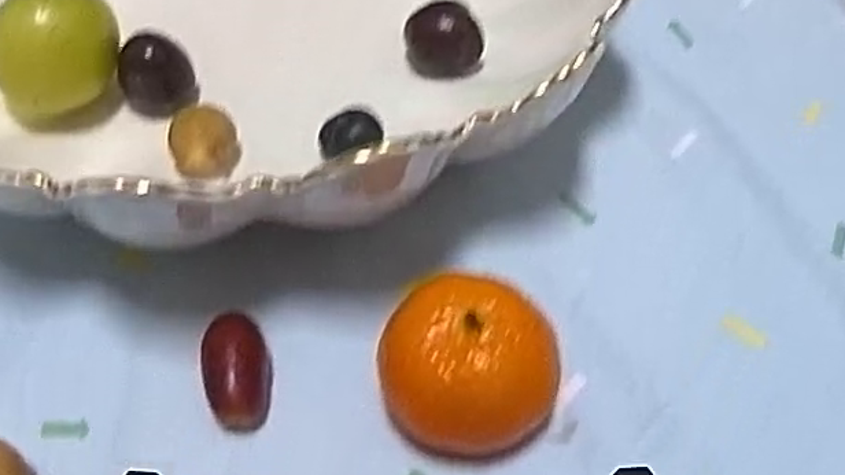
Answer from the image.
Q: As the frame is displayed, does the orange near [468, 356] sit down or up from the green fruit near [48, 45]?
A: down
Q: Which side is the red oval fruit near [232, 356] on compared to the green fruit near [48, 45] in the image, right or left?
A: right
Q: With fingers that open to 3.5 in, is the orange near [468, 356] narrow enough for the gripper to close around it? Yes or no?
A: yes
Q: Tell me whether the green fruit near [48, 45] needs to go down or up in the image to reach the red oval fruit near [232, 356].
A: down
Q: If the robot picked up the orange near [468, 356], which horizontal direction would it need to carry it to reach the red oval fruit near [232, 356]?
A: left
